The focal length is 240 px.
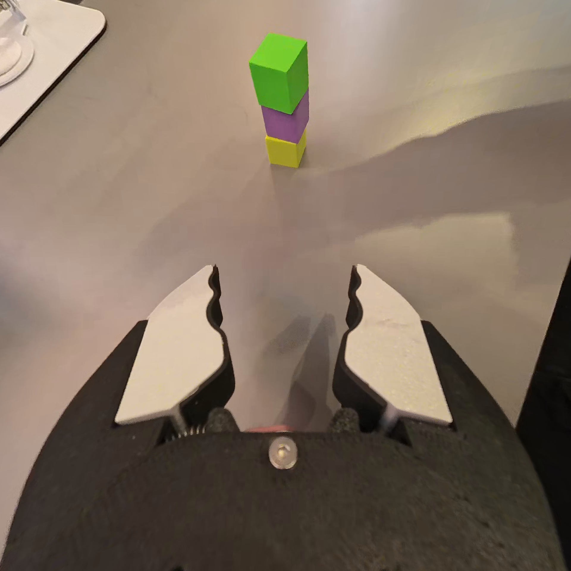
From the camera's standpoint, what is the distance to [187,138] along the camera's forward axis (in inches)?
8.85

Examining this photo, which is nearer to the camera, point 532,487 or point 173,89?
point 532,487

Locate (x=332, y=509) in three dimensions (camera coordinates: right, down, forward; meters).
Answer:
(0.008, 0.039, 0.042)

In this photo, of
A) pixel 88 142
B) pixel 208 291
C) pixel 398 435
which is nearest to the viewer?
pixel 398 435

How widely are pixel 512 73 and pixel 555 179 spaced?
0.107 metres

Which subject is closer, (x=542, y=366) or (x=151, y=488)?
(x=151, y=488)

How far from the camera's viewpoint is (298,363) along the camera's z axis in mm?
162

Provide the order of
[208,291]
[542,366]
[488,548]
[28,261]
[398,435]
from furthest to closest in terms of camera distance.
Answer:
[28,261]
[542,366]
[208,291]
[398,435]
[488,548]

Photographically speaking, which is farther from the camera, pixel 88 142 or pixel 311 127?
pixel 88 142

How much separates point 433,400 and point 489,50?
0.318 metres

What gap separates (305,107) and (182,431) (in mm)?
199

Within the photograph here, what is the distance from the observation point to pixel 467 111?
200 mm

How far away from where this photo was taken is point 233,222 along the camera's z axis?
196 mm

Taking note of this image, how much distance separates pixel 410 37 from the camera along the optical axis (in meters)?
0.228

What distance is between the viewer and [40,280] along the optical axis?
7.86 inches

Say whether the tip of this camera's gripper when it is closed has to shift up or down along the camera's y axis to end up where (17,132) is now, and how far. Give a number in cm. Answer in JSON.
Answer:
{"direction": "up", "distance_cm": 15.0}

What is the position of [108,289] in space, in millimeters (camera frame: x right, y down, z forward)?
(-141, 3, 191)

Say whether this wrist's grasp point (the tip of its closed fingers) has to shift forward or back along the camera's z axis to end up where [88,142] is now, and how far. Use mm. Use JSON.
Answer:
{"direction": "forward", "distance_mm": 94}

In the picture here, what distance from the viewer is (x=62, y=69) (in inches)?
10.36

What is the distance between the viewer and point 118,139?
0.234 meters

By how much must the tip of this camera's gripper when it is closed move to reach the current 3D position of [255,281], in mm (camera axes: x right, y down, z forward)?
(-22, 8, 38)

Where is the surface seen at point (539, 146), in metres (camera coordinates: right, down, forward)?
(0.196, -0.107, 0.184)

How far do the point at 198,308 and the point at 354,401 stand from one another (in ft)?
0.209

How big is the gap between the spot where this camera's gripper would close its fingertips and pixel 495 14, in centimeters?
32.3

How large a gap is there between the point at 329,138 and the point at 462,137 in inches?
4.20

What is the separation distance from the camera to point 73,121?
0.247m

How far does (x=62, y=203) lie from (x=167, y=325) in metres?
0.229
